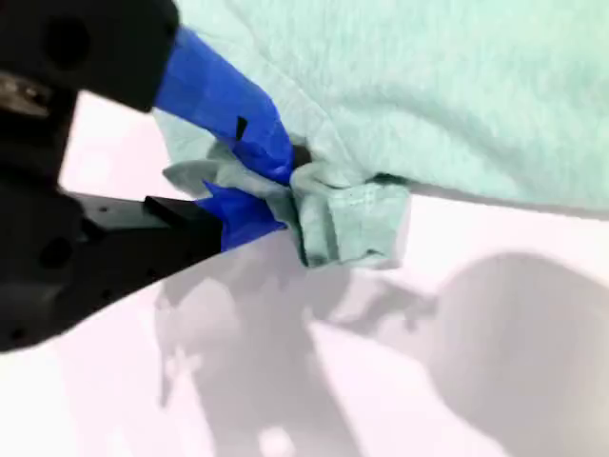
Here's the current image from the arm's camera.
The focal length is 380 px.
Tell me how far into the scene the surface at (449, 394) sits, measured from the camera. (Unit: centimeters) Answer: 8.7
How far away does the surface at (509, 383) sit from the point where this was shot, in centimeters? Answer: 8.2
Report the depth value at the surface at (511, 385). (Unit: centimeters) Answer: 8.2
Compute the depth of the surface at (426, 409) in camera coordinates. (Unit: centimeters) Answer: 9.0
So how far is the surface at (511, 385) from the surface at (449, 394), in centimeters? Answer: 1.4
